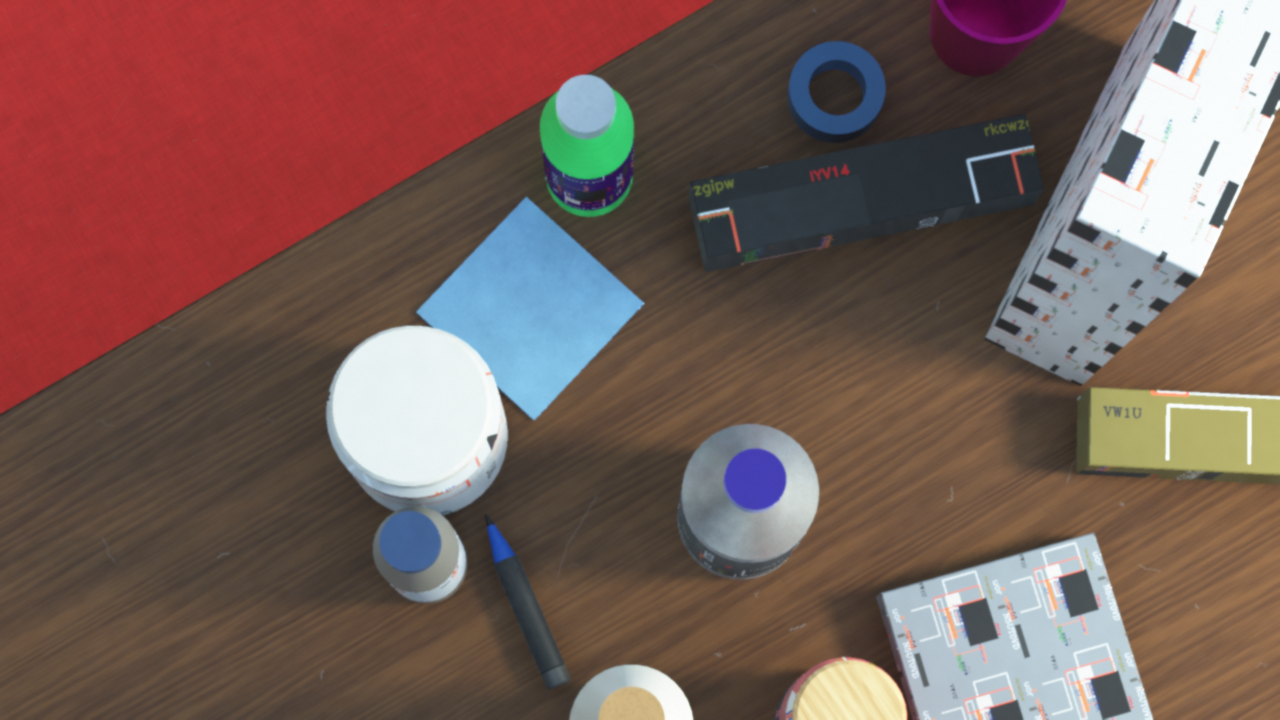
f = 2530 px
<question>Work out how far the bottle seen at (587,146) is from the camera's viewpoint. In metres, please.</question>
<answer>Roughly 1.29 m.</answer>
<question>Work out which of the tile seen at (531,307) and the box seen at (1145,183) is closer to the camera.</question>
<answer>The box.</answer>
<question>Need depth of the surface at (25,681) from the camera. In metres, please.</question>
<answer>Roughly 1.36 m.</answer>
